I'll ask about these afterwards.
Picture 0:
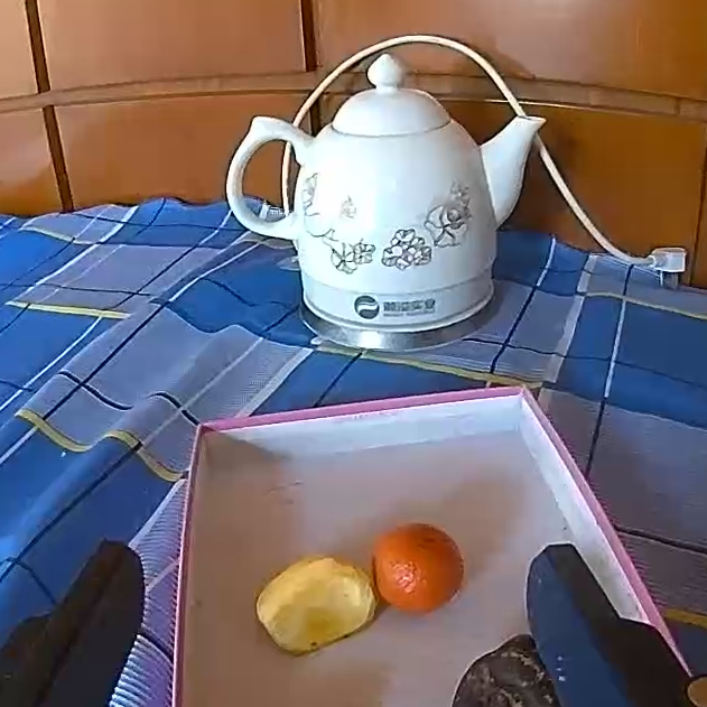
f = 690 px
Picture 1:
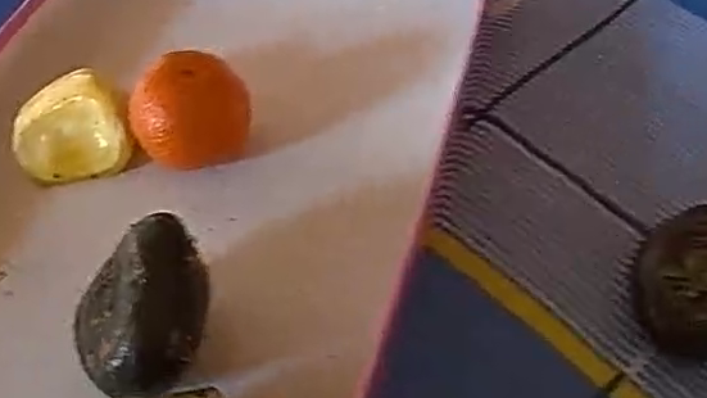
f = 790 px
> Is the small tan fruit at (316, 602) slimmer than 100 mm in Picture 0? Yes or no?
Yes
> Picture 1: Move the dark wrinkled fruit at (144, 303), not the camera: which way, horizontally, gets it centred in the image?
Right
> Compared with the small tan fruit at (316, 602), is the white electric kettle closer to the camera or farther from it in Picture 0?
Farther
